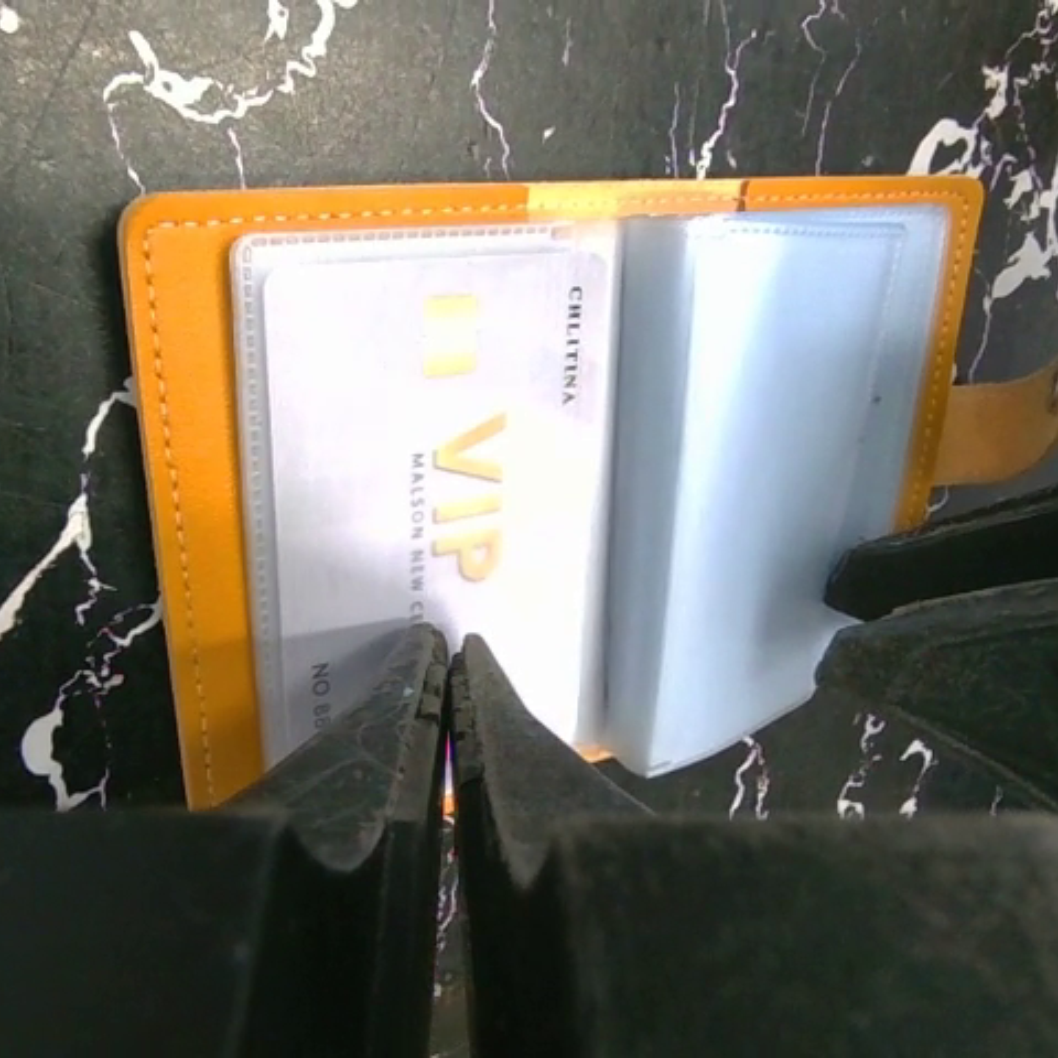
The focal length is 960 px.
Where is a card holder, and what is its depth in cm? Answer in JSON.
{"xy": [783, 424], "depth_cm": 16.6}
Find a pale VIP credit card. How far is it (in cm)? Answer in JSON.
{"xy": [426, 402], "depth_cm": 13.5}
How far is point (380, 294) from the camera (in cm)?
12.7
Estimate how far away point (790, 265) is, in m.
0.155
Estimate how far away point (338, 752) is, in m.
0.094
